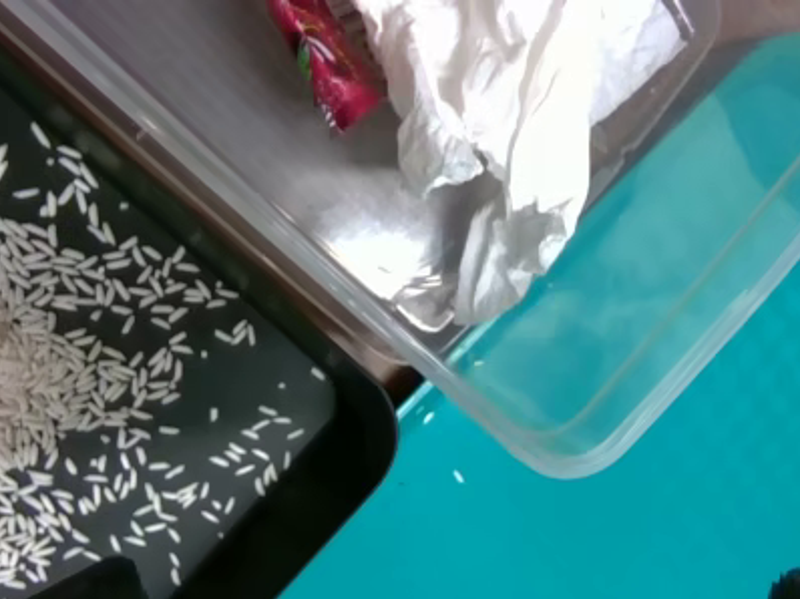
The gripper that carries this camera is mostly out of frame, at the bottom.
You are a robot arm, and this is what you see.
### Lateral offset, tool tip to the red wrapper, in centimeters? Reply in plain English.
Just about 2.7 centimetres to the left.

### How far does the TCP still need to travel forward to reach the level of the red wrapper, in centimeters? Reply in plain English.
That'd be 10.1 centimetres.

